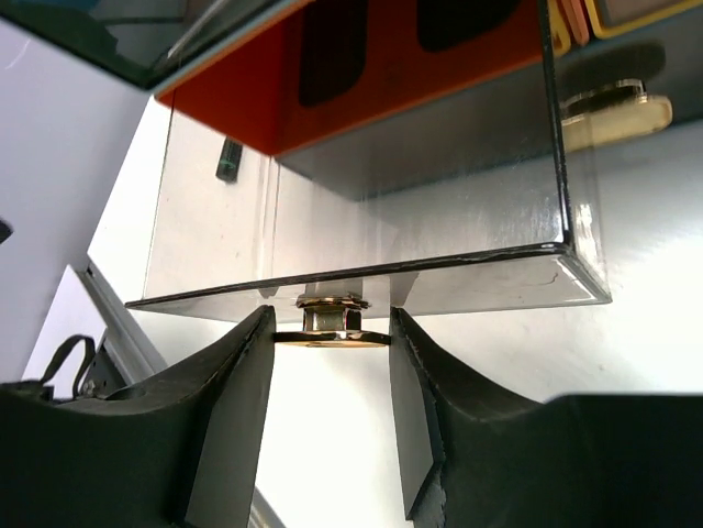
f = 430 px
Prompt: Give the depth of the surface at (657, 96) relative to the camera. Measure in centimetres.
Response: approx. 16.5 centimetres

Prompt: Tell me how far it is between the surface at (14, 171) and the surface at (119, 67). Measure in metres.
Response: approx. 0.510 metres

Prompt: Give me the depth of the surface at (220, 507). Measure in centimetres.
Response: approx. 8.7 centimetres

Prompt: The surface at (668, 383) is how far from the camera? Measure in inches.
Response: approx. 7.1 inches

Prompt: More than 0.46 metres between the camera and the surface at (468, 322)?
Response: no

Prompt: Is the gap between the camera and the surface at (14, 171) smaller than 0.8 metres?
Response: yes

